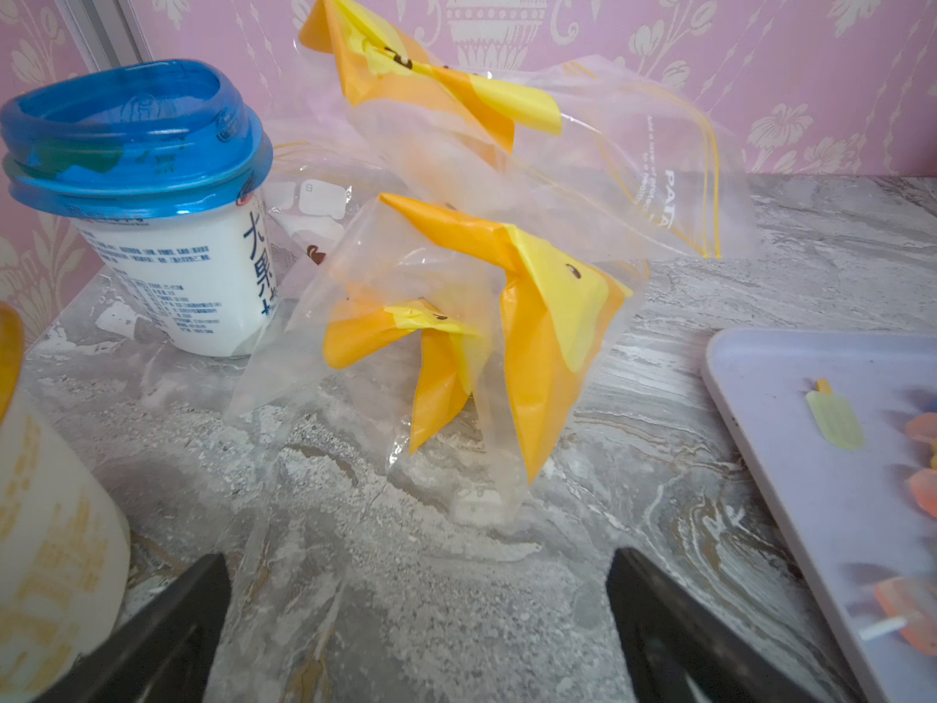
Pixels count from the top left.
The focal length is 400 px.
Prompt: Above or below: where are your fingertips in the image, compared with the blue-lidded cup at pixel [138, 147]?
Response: In the image, the fingertips are below the blue-lidded cup at pixel [138, 147].

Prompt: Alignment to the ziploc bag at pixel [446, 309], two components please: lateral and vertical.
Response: Just 1 centimetre to the right and 3 centimetres up.

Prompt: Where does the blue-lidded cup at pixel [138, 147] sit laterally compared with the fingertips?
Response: Close to 10 centimetres to the left.

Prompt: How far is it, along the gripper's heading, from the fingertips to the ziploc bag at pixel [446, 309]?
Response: Approx. 8 centimetres.

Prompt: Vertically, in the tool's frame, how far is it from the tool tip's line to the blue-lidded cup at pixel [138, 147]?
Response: Target offset 8 centimetres up.

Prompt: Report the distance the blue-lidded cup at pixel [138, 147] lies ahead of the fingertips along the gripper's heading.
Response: The blue-lidded cup at pixel [138, 147] is 9 centimetres ahead.

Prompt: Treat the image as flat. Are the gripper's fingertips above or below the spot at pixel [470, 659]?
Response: In the image, the gripper's fingertips are above the spot at pixel [470, 659].

